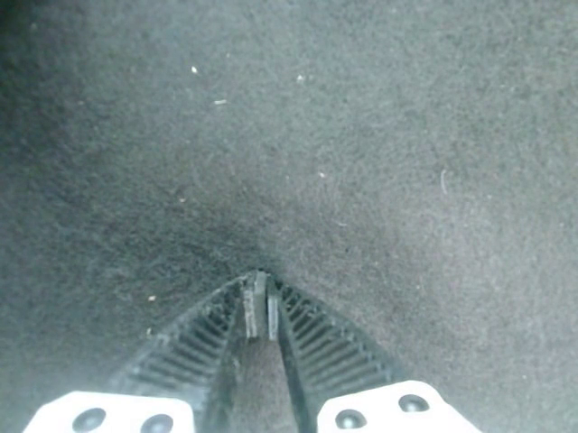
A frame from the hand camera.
- How distant is the surface at <165, 361> from the surface at <287, 333>?
- 3.1 cm
- How far does the camera sit from the surface at <325, 357>?
- 9.6 cm
- Please report the distance between the lens and the surface at <294, 274>.
- 14.9 cm
- in the picture how much farther away the surface at <107, 95> is than the surface at <341, 341>
- 2.9 cm
- Give me the depth of the surface at <287, 333>.
- 10.7 cm
